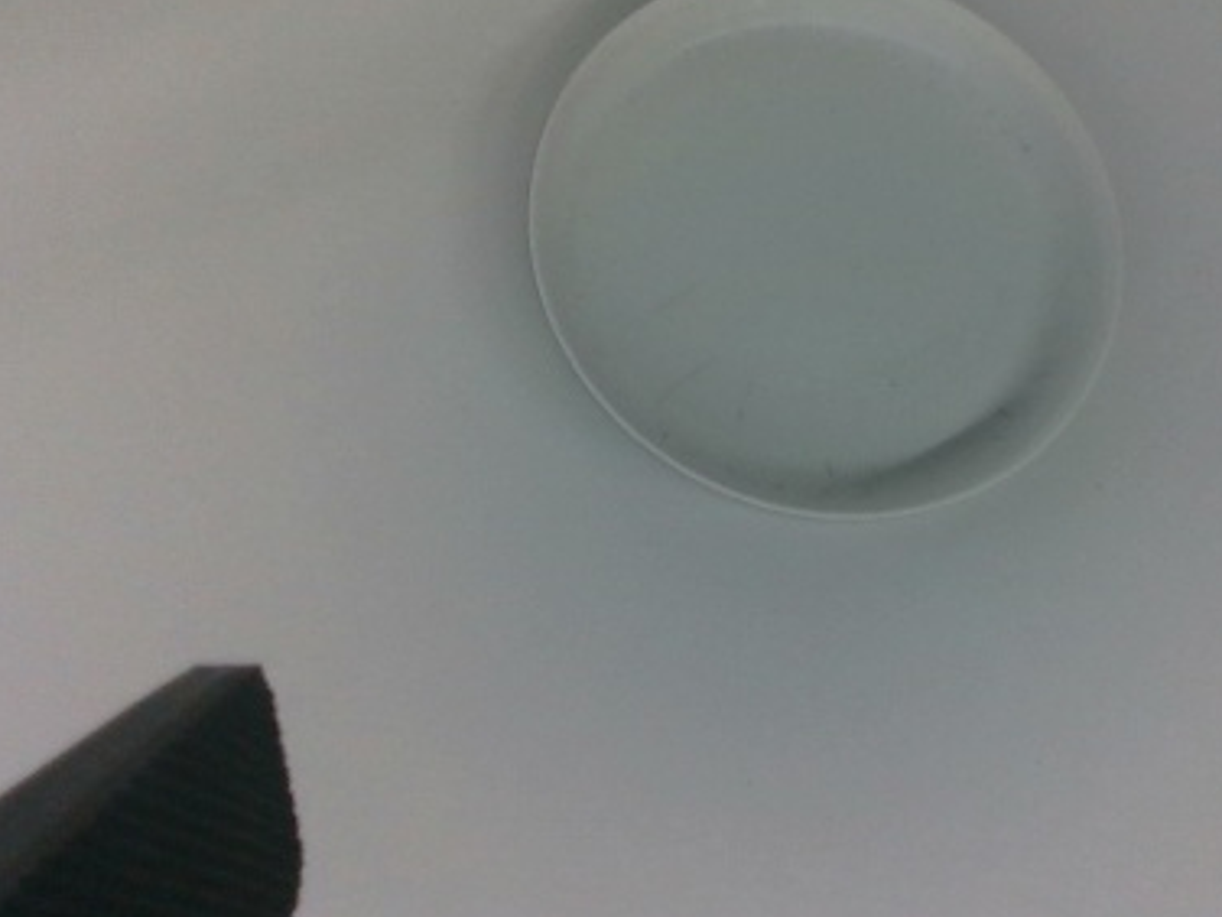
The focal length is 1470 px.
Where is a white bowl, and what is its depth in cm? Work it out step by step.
Pixel: (823, 232)
Opposite edges: (541, 146), (1106, 334)
Size in the image = √((1106 - 541)² + (334 - 146)²) = 595 px
Real size ≈ 18.7 cm
Distance from the camera = focal length · real size / size in the image = 1470 · 18.7 / 595 = 46.2 cm
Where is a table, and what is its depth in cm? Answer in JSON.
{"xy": [183, 359], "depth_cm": 42.4}
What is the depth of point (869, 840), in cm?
42.0
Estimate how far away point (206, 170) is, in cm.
44.5
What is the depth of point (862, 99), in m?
0.497
